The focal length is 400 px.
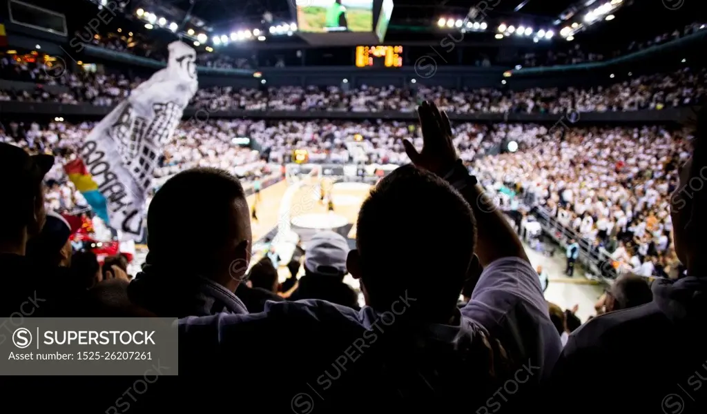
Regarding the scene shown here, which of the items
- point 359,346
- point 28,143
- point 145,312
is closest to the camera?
point 359,346

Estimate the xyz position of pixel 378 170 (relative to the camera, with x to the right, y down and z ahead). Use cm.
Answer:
(153, -227, 2489)

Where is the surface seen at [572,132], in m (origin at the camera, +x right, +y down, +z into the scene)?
(15.52, -5.25, 28.14)

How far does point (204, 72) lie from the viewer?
36500 mm

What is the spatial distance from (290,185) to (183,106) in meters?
18.3

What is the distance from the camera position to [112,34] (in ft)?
99.2

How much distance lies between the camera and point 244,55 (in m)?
39.5

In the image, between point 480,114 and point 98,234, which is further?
point 480,114

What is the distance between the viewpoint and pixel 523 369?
1.28 metres

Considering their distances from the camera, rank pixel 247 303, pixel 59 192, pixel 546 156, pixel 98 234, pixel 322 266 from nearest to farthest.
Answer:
pixel 247 303
pixel 322 266
pixel 98 234
pixel 59 192
pixel 546 156

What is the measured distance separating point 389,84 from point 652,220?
29258mm

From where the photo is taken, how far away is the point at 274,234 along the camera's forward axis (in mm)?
13586

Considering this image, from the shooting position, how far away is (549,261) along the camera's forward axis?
12.1m

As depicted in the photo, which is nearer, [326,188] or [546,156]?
[326,188]

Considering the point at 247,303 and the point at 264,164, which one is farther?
the point at 264,164

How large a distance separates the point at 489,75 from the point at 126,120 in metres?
36.5

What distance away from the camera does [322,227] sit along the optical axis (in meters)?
12.5

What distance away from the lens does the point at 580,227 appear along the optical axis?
40.0 ft

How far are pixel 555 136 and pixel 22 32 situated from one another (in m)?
34.3

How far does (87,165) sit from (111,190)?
0.38 m

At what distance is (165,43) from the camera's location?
33.4 m

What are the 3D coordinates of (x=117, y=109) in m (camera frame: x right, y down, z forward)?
(-2.77, -1.15, 4.68)

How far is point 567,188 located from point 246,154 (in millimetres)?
20654
